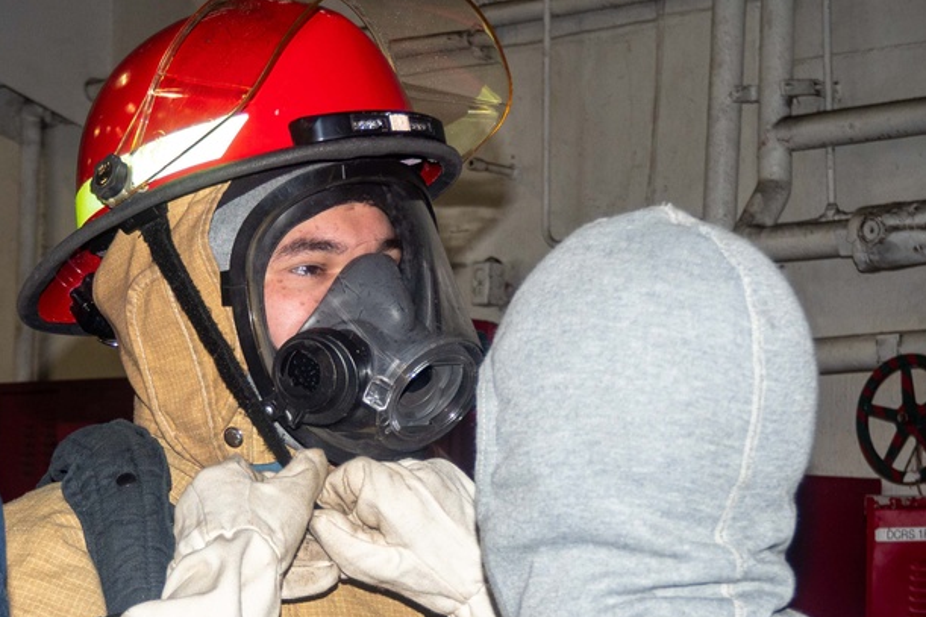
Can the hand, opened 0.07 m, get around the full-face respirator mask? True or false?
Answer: False
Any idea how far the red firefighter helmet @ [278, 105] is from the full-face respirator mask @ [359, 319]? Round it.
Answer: Estimated: 0.2 m.
